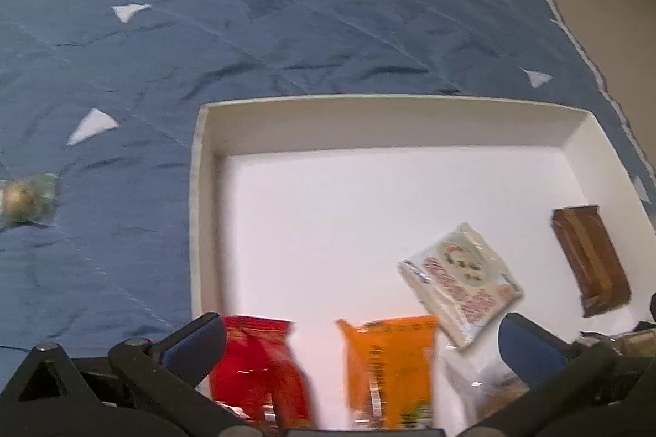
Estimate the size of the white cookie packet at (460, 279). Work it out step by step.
Physical span ≈ 6.4 cm
Edges: (433, 244), (492, 321)
Apparent span = √((492 - 433)² + (321 - 244)²) = 97 px
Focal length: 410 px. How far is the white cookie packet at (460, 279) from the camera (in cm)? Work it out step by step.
Distance from the camera = focal length × physical span / apparent span = 410 × 6.4 / 97 = 27.1 cm
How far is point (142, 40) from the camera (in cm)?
32.7
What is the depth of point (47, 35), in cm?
30.6
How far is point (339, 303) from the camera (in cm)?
24.9
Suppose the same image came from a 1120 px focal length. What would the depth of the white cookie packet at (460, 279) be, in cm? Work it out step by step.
Distance from the camera = focal length × physical span / apparent span = 1120 × 6.4 / 97 = 73.9 cm
